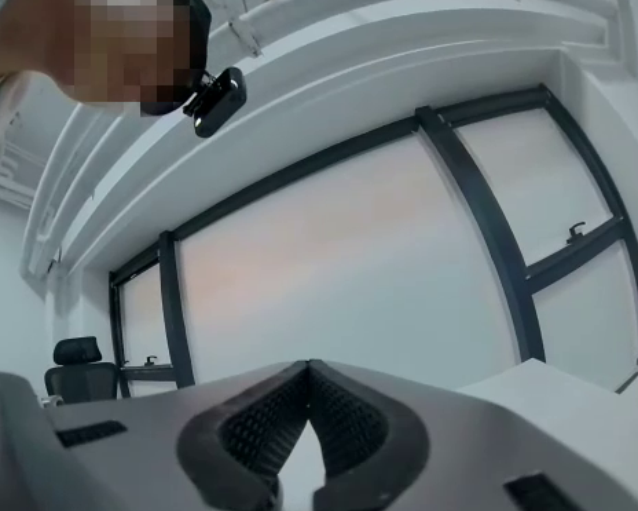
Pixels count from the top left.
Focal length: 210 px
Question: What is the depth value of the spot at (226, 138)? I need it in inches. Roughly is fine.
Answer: 34 in

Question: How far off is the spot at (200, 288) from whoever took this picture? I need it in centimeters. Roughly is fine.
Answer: 115 cm

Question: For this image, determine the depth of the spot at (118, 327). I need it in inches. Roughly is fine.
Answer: 53 in

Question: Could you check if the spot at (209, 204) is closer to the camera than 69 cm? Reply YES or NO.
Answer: NO

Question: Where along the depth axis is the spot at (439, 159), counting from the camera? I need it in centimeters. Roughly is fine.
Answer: 89 cm

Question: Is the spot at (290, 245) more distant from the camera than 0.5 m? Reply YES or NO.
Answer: YES

